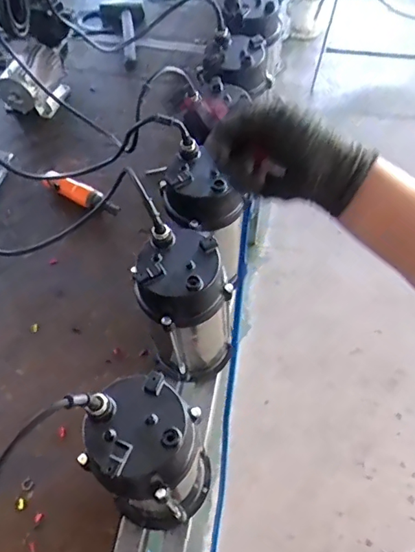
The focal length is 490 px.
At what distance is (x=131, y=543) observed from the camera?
2.241 feet

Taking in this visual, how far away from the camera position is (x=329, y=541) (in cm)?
136.2

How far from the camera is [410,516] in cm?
139.0

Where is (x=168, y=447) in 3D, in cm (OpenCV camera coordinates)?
(-4.0, 17.9, 51.4)

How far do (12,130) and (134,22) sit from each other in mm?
506

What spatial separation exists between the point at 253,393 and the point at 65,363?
2.976 ft

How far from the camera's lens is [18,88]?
109.2 cm

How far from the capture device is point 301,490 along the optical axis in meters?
1.456

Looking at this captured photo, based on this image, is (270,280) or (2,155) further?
(270,280)

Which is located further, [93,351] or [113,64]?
[113,64]

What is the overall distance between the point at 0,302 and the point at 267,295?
1.054 m

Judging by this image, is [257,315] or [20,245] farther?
[257,315]

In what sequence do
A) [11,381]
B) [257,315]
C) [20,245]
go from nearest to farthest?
[11,381]
[20,245]
[257,315]

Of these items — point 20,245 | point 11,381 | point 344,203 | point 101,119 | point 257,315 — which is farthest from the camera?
point 257,315

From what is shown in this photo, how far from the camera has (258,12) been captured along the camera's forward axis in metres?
0.989

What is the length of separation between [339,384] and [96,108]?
3.708 feet

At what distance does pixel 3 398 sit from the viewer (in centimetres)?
79.6

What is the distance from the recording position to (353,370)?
5.339ft

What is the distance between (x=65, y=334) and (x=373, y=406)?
1.100 m

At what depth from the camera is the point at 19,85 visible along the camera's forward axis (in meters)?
1.087

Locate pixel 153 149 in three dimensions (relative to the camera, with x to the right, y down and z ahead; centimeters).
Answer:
(-11.2, -26.2, 102.0)

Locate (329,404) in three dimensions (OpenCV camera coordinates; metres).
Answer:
(0.396, 0.420, 1.595)

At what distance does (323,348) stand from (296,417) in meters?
0.244
